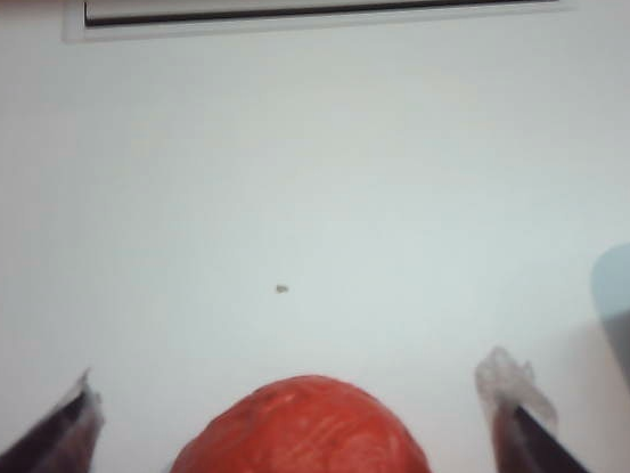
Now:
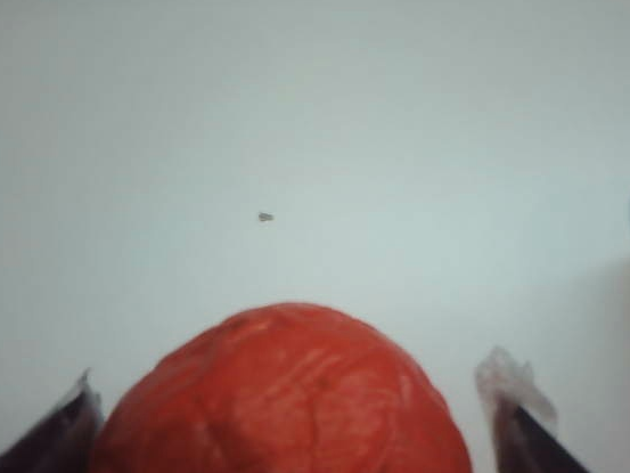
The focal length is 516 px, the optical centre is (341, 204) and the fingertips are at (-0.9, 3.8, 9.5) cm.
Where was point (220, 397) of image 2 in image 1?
[261, 453]
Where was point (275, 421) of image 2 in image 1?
[301, 471]
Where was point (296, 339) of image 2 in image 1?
[314, 408]
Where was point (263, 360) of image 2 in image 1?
[290, 426]
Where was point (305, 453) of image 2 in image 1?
out of view
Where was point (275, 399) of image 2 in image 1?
[300, 455]
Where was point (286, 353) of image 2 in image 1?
[307, 420]
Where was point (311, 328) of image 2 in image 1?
[324, 400]
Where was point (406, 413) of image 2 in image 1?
[393, 465]
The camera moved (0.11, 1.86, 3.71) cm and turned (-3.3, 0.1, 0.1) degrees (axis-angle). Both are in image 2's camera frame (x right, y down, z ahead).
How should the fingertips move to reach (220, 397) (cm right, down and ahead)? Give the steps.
Match in image 1: (261, 453)
Lens distortion: small
Without the rotation = (261, 453) rotated by (3.3, -0.1, -0.1) degrees = (263, 418)
Disparity in x = 263 - 220 = 43 px
Pixels from centre = 263 - 341 = -78 px
Depth = (focal length * move right - pixels from centre * move ahead) / disparity = (516 * 0.11 - (-78) * 3.71) / 43 = (56.76 - (-289.38)) / 43 = 346.14 / 43 = 8.0 cm
Right of the camera = (x - centre x) * depth / focal length = (220 - 341) * 8.0 / 516 = -1.9 cm
Down from the camera = (y - centre y) * depth / focal length = (397 - 204) * 8.0 / 516 = 3.0 cm
Offset = (right, down, depth) - fingertips = (-1.9, 3.0, 8.0) - (-0.9, 3.8, 9.5) = (-1.0, -0.8, -1.5) cm
Between the fingers? maybe
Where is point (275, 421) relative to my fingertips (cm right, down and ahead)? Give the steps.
Match in image 1: (301, 471)
Lens distortion: small
Without the rotation = (301, 471) rotated by (3.3, -0.1, -0.1) degrees = (302, 434)
Disparity in x = 302 - 275 = 27 px
Pixels from centre = 302 - 341 = -39 px
Depth = (focal length * move right - pixels from centre * move ahead) / disparity = (516 * 0.11 - (-39) * 3.71) / 27 = (56.76 - (-144.69)) / 27 = 201.45 / 27 = 7.5 cm
Right of the camera = (x - centre x) * depth / focal length = (275 - 341) * 7.5 / 516 = -1.0 cm
Down from the camera = (y - centre y) * depth / focal length = (421 - 204) * 7.5 / 516 = 3.2 cm
Offset = (right, down, depth) - fingertips = (-1.0, 3.2, 7.5) - (-0.9, 3.8, 9.5) = (-0.1, -0.6, -2.0) cm
Between the fingers? maybe
